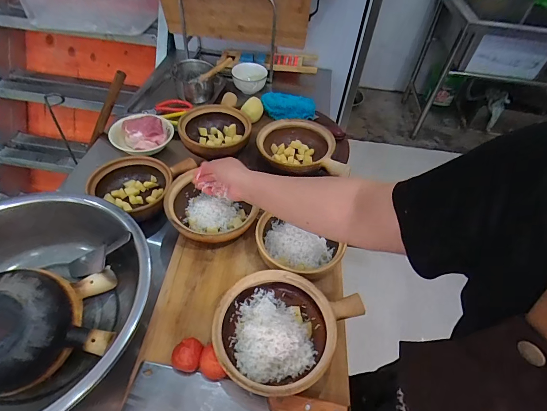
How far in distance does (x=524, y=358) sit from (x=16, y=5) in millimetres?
1738

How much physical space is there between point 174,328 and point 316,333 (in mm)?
226

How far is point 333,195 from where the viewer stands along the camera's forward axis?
1.438ft

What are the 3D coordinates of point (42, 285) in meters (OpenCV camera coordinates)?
(-0.340, 0.118, 0.477)

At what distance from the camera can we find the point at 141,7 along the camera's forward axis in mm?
1168

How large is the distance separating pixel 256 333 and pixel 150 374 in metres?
0.165

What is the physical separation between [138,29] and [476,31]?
2079 mm

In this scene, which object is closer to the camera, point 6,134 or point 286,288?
point 286,288

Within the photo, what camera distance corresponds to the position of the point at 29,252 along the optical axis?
0.570 m

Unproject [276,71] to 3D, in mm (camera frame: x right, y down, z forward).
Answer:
(12, -472, 1139)

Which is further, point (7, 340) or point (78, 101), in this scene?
point (78, 101)

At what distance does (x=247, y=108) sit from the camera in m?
0.870

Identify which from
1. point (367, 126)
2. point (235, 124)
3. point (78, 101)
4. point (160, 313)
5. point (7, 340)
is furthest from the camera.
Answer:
point (367, 126)

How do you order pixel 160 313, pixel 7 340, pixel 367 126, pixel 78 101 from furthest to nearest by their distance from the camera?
pixel 367 126, pixel 78 101, pixel 160 313, pixel 7 340

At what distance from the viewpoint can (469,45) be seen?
209.5cm

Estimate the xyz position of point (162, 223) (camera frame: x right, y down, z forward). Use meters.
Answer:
(-0.226, 0.037, 0.657)

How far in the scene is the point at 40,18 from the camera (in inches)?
44.18

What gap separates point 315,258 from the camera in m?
0.584

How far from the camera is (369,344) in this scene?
130.3cm

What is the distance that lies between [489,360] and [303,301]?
335 millimetres

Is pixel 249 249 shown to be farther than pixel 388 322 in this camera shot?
No

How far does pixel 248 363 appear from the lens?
18.07 inches

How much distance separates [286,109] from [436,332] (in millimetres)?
1087
